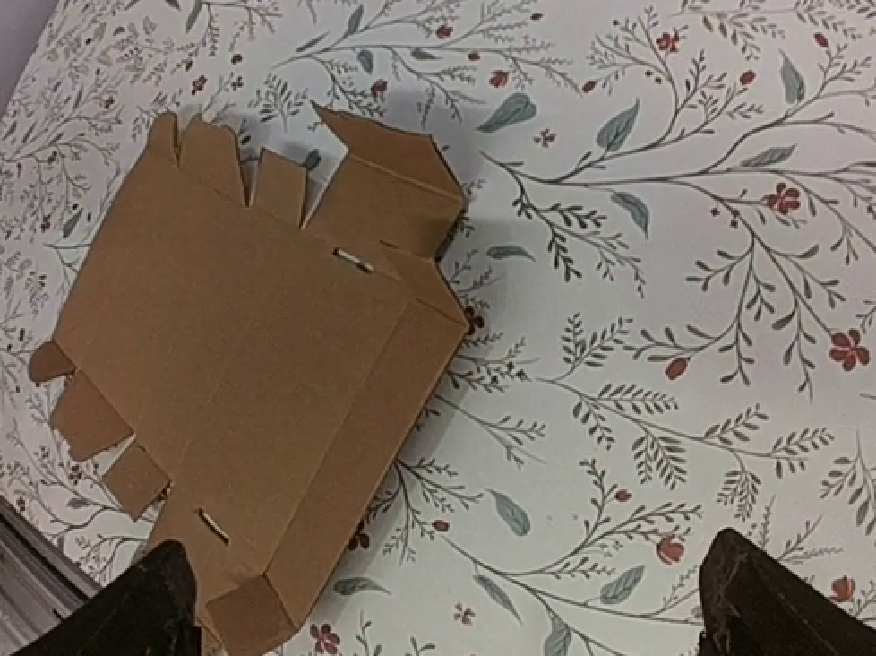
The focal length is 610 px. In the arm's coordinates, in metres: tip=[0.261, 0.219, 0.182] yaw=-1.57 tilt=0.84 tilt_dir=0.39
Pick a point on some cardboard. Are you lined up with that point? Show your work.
Cardboard: at (264, 346)
Going straight down, the gripper lands at: (606, 502)
Gap right in the picture ≈ -0.184 m
Gap up in the picture ≈ 0.088 m
Picture right, in the arm's axes = (cos(yaw), sin(yaw)) = (cos(-1.57), sin(-1.57)) = (0.001, -1.000)
Picture up, in the arm's axes = (-sin(yaw), cos(yaw)) = (1.000, 0.001)
Move = gap right × picture right + gap up × picture up = -0.184 × (0.001, -1.000) + 0.088 × (1.000, 0.001) = (0.088, 0.184) m
New position = tip + move = (0.261, 0.219) + (0.088, 0.184) = (0.349, 0.403) m
Length of the move = √(0.088² + 0.184²) = 0.204 m
Lined up (within 0.02 m)? 0.204 ≥ 0.02, so no
